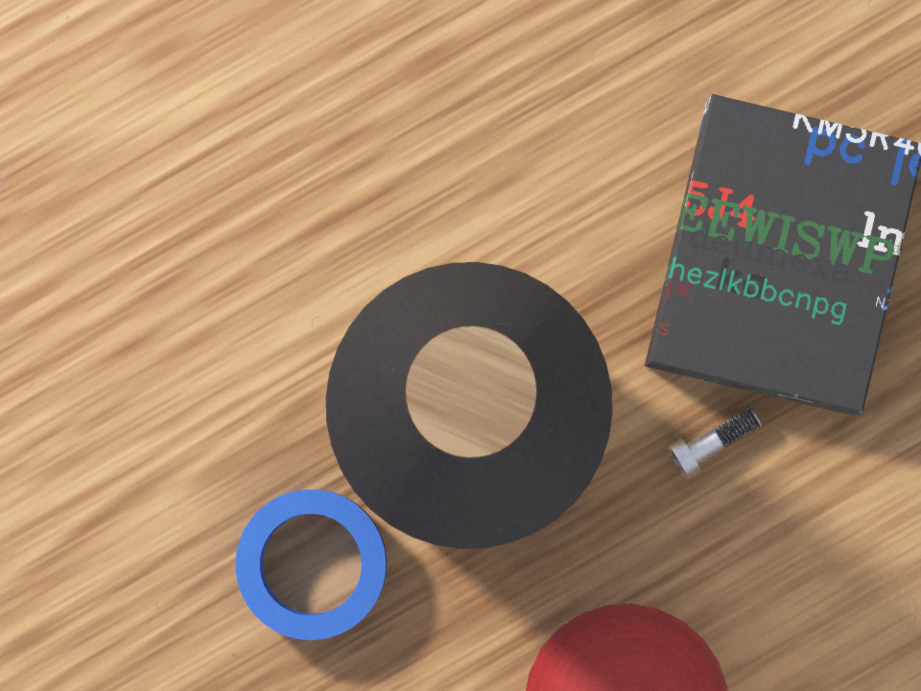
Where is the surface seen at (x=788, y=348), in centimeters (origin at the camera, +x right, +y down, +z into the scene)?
(10.2, 0.1, 103.5)

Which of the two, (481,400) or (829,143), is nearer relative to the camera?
(481,400)

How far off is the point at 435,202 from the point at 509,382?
1.015 ft

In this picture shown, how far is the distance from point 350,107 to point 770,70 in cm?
13.6

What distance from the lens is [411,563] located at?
3.474ft

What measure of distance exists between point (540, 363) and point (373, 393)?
4.4cm

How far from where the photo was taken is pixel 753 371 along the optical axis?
1.035 meters

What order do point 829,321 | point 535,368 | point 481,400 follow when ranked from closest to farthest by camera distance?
point 481,400 → point 535,368 → point 829,321

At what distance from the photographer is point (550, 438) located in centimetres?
83.9

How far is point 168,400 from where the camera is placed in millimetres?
1061

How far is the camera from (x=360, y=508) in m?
1.042

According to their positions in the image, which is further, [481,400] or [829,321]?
[829,321]

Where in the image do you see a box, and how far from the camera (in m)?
(785,255), 1.037 m

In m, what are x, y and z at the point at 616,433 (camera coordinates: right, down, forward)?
(0.050, 0.028, 1.061)

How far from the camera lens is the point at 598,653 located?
1005 mm

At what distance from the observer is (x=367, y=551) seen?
1.040 m

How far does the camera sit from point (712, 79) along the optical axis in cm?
106.6

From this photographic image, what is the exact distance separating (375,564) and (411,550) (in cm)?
2.2
